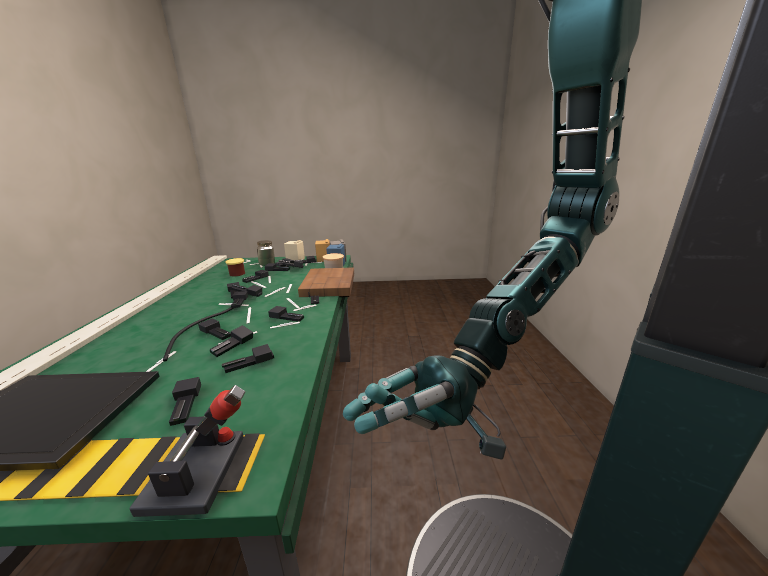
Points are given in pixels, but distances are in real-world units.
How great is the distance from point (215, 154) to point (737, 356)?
12.051 feet

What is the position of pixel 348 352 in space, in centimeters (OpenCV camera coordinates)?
(-23.8, 43.3, 206.8)

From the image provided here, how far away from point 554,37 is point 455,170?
9.613 ft

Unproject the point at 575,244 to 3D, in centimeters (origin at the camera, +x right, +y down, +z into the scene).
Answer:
(30.8, -7.0, 49.4)

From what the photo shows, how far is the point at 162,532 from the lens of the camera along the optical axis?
1.628 ft

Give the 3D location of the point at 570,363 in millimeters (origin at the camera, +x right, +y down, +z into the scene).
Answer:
(1231, 498, 2032)

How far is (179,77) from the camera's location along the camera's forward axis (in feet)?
9.20

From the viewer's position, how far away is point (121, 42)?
218.0 centimetres

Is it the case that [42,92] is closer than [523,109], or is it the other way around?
[42,92]

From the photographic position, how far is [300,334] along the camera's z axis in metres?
1.02

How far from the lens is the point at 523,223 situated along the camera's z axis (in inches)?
104.08

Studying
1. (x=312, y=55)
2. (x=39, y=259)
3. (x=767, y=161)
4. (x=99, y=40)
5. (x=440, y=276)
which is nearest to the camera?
(x=767, y=161)

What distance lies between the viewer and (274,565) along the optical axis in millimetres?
609

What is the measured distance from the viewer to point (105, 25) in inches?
80.82

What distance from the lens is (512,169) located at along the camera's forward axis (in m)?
2.83

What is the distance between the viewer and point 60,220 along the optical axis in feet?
5.66

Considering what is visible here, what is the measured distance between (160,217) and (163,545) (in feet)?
7.61

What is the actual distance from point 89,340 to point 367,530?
115.1 cm

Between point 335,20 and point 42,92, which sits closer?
point 42,92

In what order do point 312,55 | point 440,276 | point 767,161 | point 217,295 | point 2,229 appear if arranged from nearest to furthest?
point 767,161 → point 217,295 → point 2,229 → point 312,55 → point 440,276

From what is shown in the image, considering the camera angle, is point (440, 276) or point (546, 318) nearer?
point (546, 318)

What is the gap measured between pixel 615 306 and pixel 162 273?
3187 millimetres

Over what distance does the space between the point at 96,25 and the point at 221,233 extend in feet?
5.71
